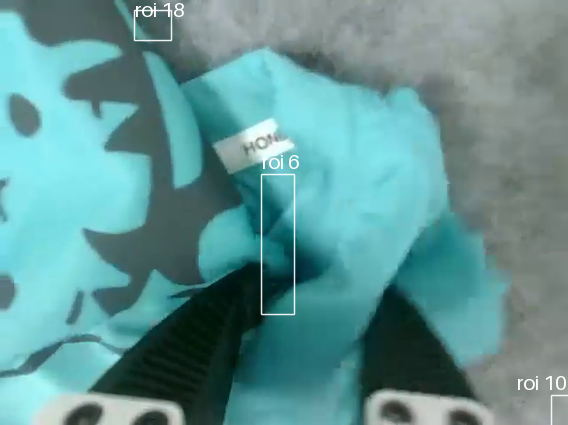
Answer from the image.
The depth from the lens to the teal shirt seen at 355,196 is 12 cm.
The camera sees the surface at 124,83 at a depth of 12 cm.
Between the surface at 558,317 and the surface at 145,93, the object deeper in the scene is the surface at 558,317.
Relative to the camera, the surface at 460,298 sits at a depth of 13 cm.
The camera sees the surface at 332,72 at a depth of 14 cm.
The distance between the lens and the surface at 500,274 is 14 cm.
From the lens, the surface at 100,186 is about 12 cm away.
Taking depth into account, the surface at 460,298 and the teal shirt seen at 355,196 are 5 cm apart.
